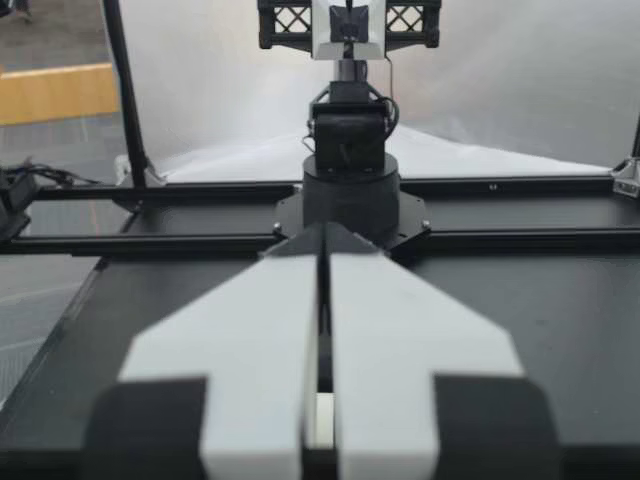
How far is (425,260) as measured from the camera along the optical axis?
0.786 metres

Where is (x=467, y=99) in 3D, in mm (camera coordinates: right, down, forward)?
(281, -280, 1189)

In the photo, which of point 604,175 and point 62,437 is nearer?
point 62,437

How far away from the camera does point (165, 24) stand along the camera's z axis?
1.050 metres

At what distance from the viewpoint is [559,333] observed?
644 mm

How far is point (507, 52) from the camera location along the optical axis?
43.96 inches

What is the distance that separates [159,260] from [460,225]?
0.408 meters

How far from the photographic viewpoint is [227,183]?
994 millimetres

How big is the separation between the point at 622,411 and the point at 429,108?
807 millimetres

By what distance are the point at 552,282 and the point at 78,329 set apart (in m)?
0.531

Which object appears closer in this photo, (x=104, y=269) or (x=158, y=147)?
(x=104, y=269)

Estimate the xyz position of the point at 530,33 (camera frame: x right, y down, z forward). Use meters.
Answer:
(0.364, -0.368, 1.083)

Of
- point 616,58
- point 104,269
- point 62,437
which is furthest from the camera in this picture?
point 616,58

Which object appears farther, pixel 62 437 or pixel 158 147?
pixel 158 147

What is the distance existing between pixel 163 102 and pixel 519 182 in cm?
60.9

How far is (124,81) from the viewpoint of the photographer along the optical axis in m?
1.001

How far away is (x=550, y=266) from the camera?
0.766 m

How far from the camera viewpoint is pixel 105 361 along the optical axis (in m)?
0.628

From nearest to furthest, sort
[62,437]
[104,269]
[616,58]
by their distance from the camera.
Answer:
[62,437] → [104,269] → [616,58]

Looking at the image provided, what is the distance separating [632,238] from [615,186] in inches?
7.72

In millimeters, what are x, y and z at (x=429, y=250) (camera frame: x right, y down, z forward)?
(142, 2, 807)

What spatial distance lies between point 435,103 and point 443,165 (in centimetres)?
18.1

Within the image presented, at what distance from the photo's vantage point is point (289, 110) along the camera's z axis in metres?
1.200
